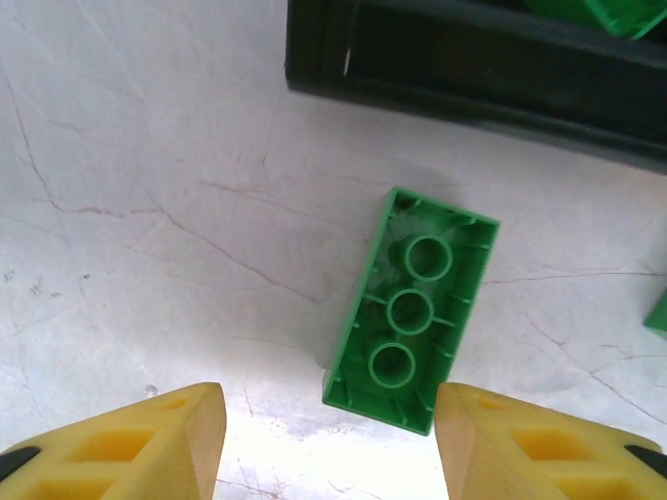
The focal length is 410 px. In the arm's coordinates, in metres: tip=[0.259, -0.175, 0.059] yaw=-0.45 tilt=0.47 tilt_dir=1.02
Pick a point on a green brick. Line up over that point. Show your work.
Green brick: at (431, 247)
Where the gripper would land: (325, 370)
Error right in the picture ≈ 0.032 m
Error up in the picture ≈ 0.037 m
Picture right, in the arm's axes = (cos(yaw), sin(yaw)) = (cos(-0.45), sin(-0.45)) = (0.900, -0.435)
Picture up, in the arm's axes = (-sin(yaw), cos(yaw)) = (0.435, 0.900)
Move = error right · picture right + error up · picture up = 0.032 · (0.900, -0.435) + 0.037 · (0.435, 0.900) = (0.045, 0.019) m
New position = tip + move = (0.259, -0.175) + (0.045, 0.019) = (0.304, -0.156) m
Distance to move = √(0.045² + 0.019²) = 0.049 m
Lined up before moving (within 0.02 m)? 0.049 ≥ 0.02, so no
